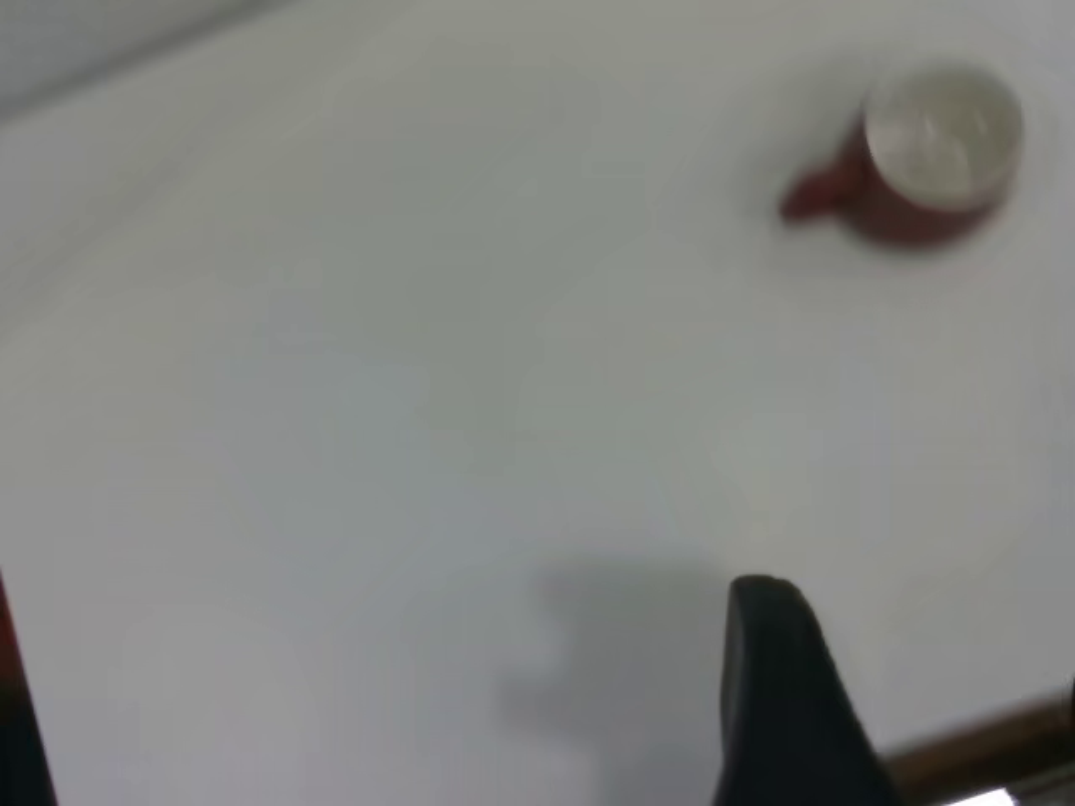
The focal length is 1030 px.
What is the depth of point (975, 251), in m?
0.594
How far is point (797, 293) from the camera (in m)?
0.603
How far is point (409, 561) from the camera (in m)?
0.610
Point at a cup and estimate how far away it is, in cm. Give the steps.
Position in the image: (924, 167)
Edges: (858, 121), (981, 221)
Size in pixels = √((981 − 858)² + (221 − 121)²) = 159 px
Real size ≈ 9.0 cm
Depth = focal length × real size / size in pixels = 1030 × 9.0 / 159 = 58.3 cm
